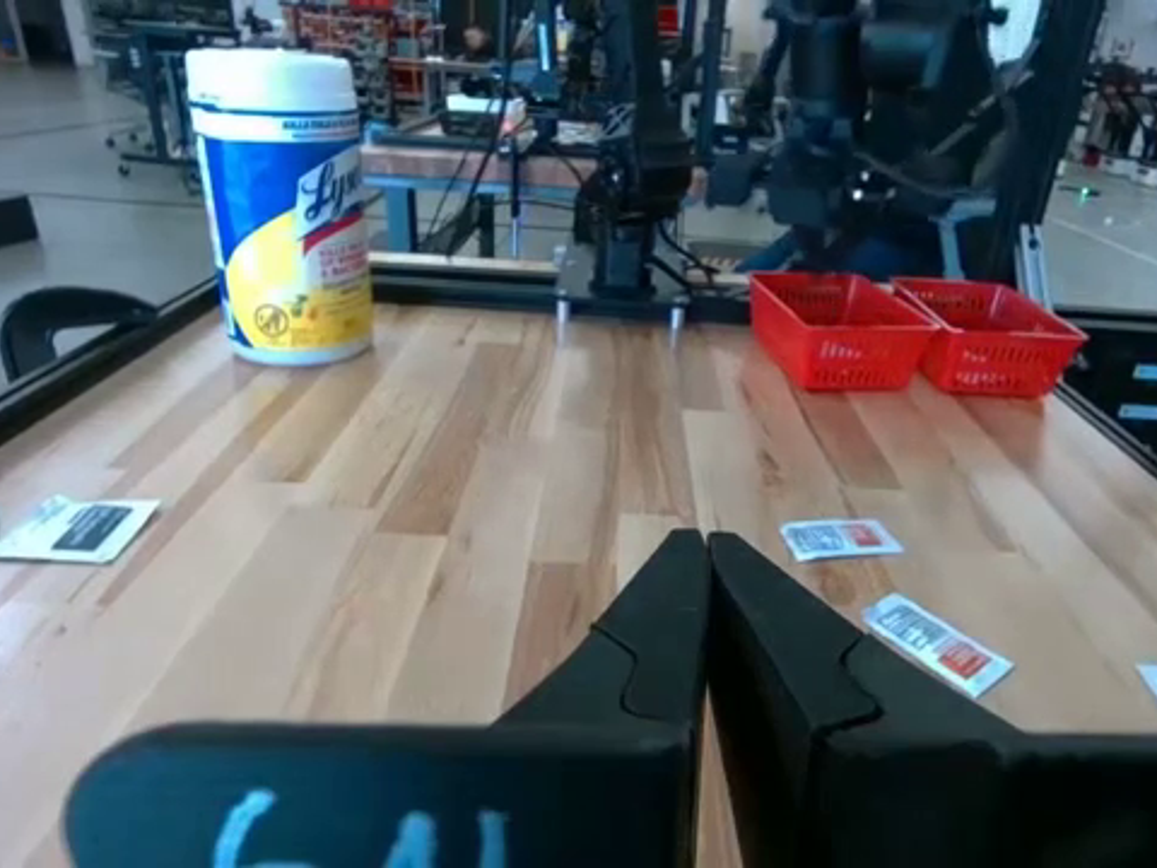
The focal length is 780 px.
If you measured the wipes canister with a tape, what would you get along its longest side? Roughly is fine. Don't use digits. twenty-one centimetres
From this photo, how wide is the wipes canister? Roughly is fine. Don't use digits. ten centimetres
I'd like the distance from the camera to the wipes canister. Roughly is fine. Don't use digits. fifty centimetres
